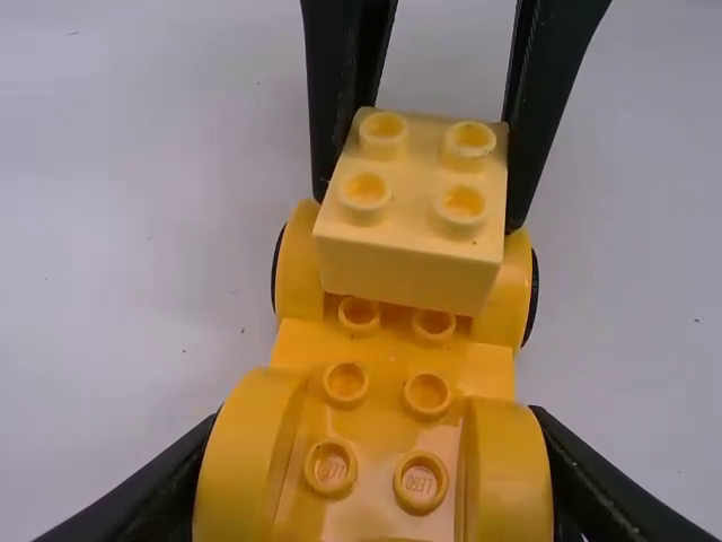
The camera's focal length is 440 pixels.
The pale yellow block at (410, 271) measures 3.2 cm across.
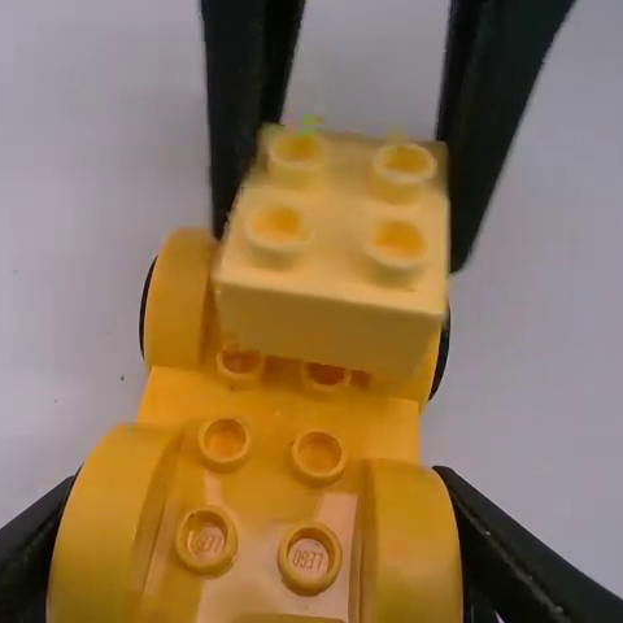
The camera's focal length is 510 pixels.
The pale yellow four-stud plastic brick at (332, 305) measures 3.3 cm across.
